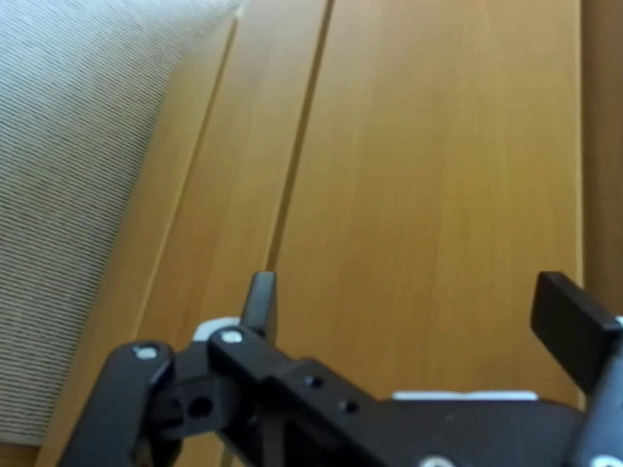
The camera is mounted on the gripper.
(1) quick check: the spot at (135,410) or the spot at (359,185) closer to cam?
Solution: The spot at (135,410).
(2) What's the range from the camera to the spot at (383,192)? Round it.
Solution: 11 inches.
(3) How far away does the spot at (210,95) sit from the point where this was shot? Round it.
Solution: 24 inches.
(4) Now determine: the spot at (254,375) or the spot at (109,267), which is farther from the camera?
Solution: The spot at (109,267).
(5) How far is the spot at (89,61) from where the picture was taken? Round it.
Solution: 30 inches.
